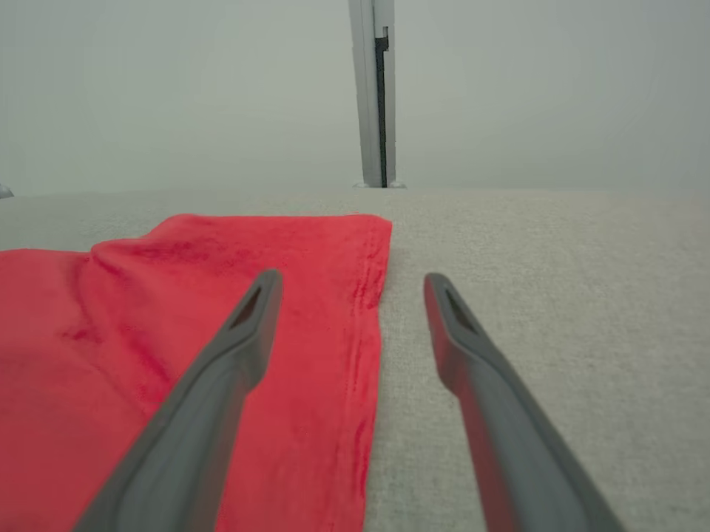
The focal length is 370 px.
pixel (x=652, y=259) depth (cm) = 25.5
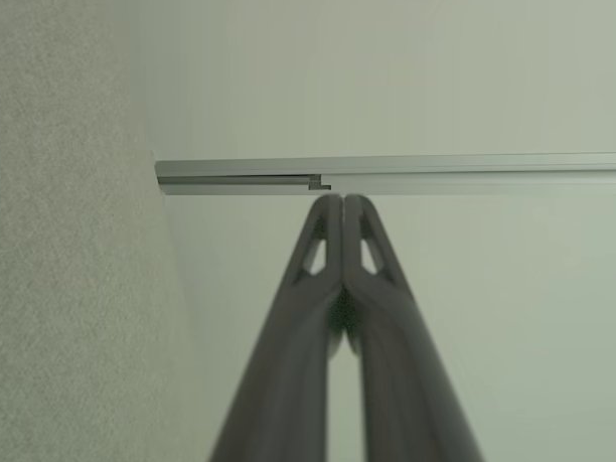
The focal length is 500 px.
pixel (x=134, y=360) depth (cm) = 35.7
